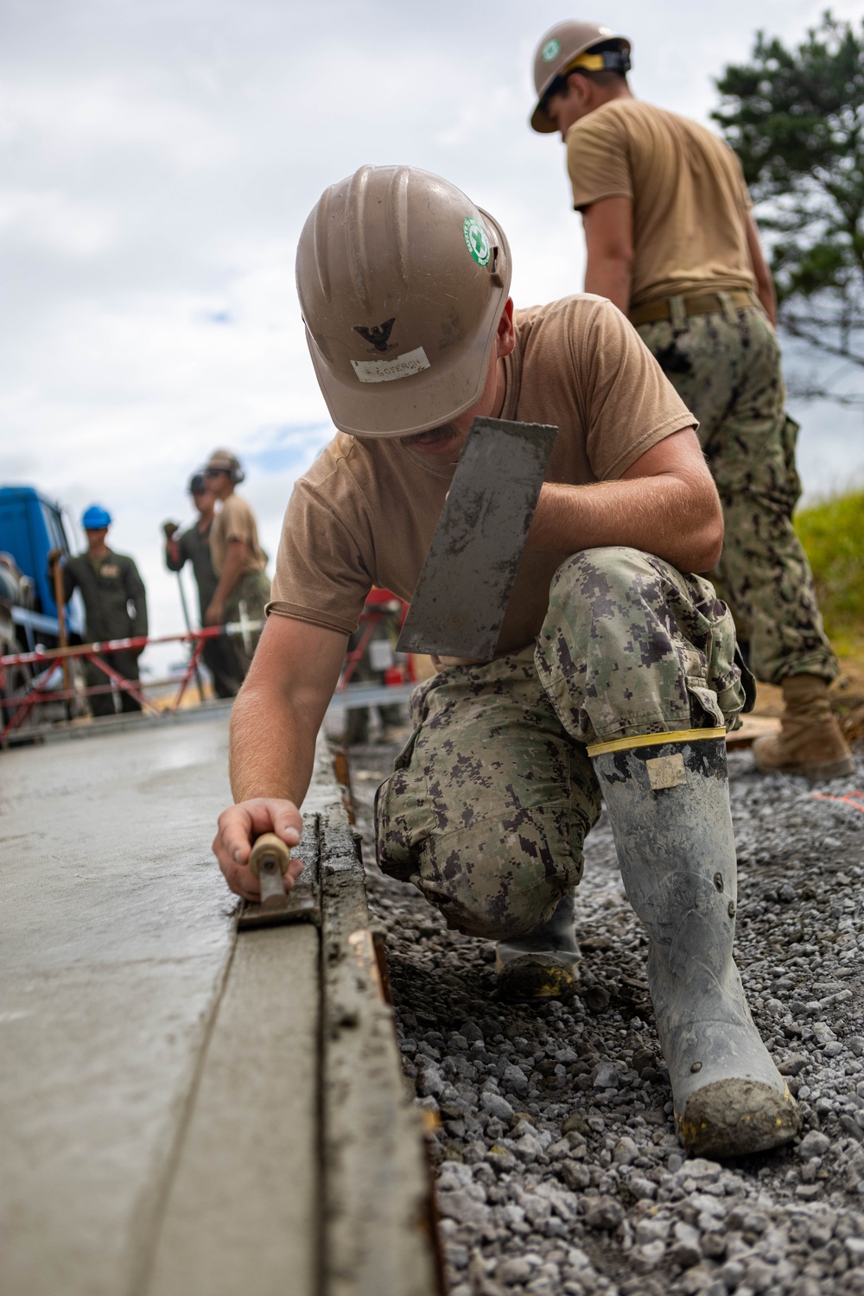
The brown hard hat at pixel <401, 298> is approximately 0.3m in width.
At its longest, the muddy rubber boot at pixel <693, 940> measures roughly 0.4m.
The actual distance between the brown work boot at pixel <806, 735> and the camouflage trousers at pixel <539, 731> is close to 1.0m.
